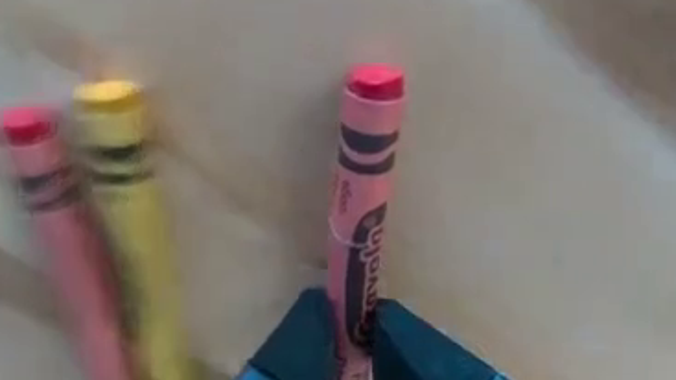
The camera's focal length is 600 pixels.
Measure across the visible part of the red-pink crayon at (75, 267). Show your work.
Actual span: about 1.0 cm
Edge pixels: (50, 276), (106, 257)
Apparent span = sqrt((106 - 50)^2 + (276 - 257)^2) = 59 px
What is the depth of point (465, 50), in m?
0.09
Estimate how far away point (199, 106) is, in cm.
9.2
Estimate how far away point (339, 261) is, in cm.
9.9
